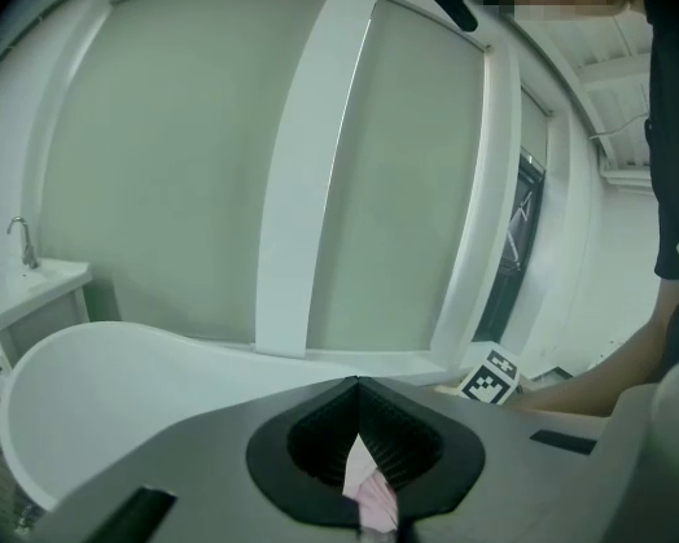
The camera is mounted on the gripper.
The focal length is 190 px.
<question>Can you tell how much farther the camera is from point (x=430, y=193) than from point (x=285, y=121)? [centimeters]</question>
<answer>about 34.2 cm</answer>
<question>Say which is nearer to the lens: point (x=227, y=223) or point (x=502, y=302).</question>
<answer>point (x=227, y=223)</answer>
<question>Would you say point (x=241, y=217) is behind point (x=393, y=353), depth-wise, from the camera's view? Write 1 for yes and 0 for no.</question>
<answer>0</answer>
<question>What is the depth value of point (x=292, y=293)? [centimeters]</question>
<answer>about 72.1 cm</answer>
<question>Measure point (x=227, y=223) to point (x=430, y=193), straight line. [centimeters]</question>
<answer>about 97.3 cm</answer>
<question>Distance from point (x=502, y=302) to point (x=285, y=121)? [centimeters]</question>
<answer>about 223.4 cm</answer>
